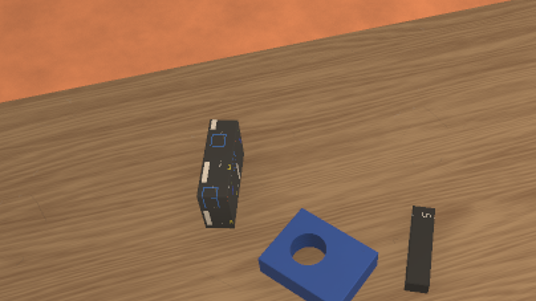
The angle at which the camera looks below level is 51°.
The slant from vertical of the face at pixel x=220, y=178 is 89°.
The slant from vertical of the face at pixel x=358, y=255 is 90°.
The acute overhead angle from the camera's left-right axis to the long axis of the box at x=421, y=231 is 78°.
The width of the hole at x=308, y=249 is 2.8 cm.
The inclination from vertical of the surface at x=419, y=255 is 90°.
